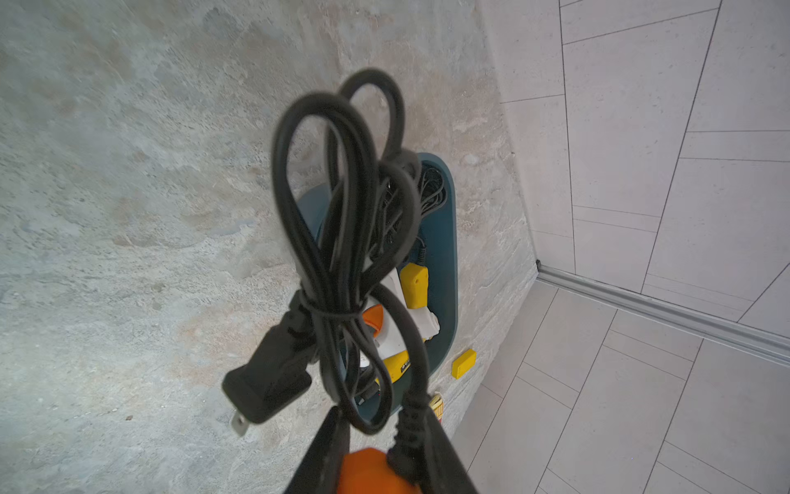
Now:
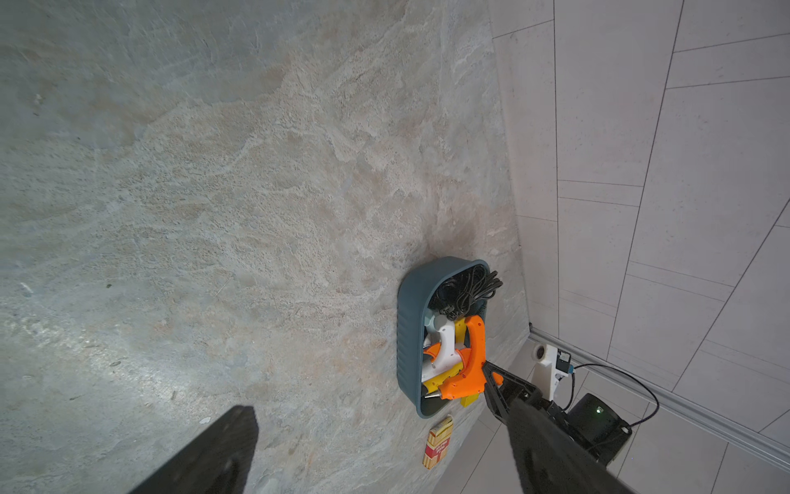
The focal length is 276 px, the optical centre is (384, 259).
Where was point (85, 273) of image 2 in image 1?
out of view
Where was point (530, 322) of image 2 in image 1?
[537, 260]
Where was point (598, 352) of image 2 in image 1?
[629, 284]
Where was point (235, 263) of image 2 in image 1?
out of view
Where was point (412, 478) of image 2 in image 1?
hidden
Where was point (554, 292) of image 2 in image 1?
[566, 213]
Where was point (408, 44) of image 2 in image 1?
out of view
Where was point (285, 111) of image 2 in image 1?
out of view
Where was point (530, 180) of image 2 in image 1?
[514, 25]
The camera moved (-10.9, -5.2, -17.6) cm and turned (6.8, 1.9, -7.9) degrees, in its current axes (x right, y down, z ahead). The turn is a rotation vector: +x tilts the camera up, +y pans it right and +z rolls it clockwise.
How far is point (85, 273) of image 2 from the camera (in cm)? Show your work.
In image 1: out of view, so can't triangulate
Depth ≈ 19.5 cm
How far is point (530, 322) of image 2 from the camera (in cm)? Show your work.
In image 1: (537, 260)
Lens distortion: small
Corrected for the turn = (537, 260) rotated by (-6.8, -1.9, 7.9) degrees = (523, 313)
Disparity in y = 313 − 322 = -9 px, too small to triangulate
Depth ≈ 86.0 cm
